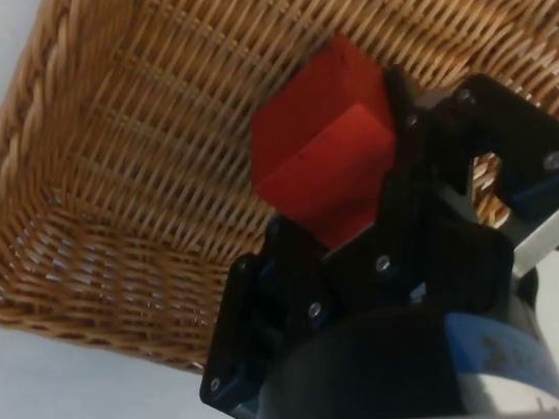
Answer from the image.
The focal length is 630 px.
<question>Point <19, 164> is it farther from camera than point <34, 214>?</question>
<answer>no</answer>
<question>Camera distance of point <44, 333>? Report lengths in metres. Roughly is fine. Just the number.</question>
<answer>0.28</answer>
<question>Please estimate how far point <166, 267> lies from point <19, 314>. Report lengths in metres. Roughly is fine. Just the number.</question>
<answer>0.07</answer>
